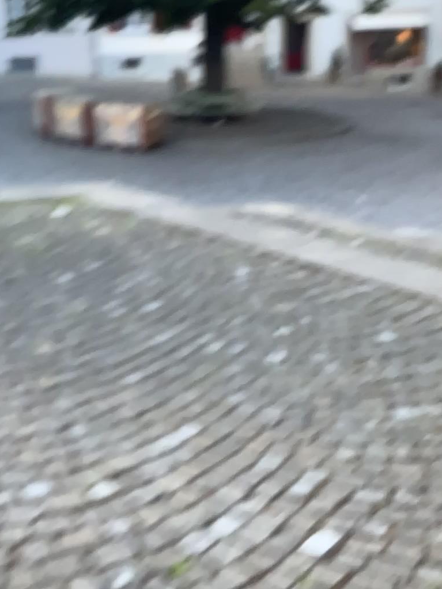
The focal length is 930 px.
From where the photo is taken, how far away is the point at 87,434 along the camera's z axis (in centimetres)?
294

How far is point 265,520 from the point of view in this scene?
2.40 m

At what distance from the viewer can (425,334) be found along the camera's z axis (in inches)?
141

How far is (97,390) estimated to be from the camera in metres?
3.25

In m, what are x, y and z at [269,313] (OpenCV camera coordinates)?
(0.20, 0.08, 3.89)

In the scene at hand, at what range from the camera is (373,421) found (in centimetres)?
290

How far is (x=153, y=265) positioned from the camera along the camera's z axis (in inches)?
179

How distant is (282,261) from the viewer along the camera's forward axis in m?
4.55

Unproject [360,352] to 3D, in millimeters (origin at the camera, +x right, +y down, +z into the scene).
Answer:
(515, 213, 3443)

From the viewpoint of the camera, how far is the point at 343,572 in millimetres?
2152

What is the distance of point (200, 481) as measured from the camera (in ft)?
8.57
